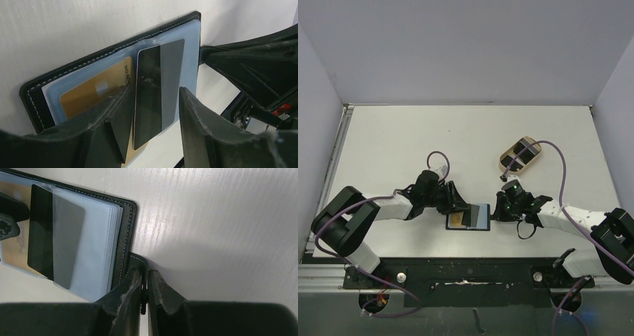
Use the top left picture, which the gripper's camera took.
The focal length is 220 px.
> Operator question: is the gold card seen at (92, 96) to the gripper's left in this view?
yes
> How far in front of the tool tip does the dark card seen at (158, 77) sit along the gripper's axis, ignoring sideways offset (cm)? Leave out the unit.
1.5
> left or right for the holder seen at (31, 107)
left
